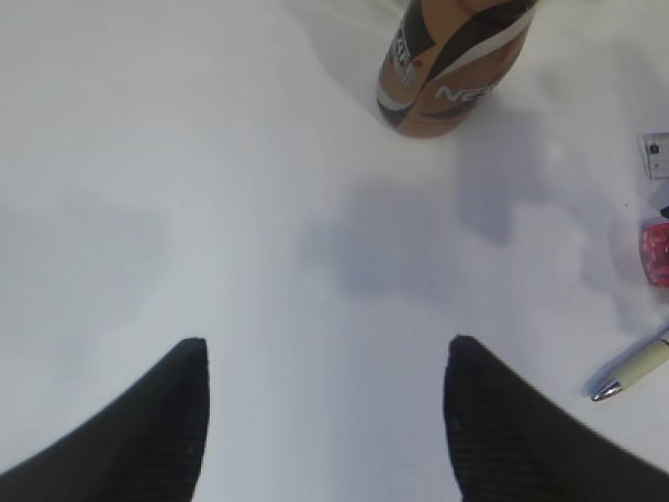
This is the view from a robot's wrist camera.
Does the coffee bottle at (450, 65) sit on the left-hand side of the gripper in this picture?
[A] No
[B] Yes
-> [A] No
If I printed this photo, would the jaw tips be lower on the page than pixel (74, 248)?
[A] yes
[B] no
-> [A] yes
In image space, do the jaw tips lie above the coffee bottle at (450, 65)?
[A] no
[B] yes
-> [A] no
